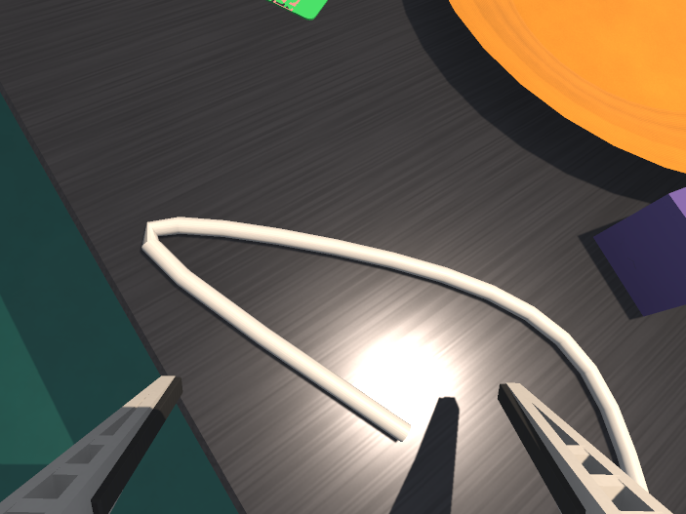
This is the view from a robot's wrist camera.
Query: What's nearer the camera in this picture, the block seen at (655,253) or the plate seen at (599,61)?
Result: block
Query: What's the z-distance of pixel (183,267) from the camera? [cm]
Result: 12.9
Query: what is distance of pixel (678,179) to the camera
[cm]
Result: 18.3
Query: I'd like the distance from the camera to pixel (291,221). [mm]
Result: 146
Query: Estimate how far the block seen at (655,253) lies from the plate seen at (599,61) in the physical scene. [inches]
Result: 4.2
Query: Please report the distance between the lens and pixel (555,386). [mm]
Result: 140
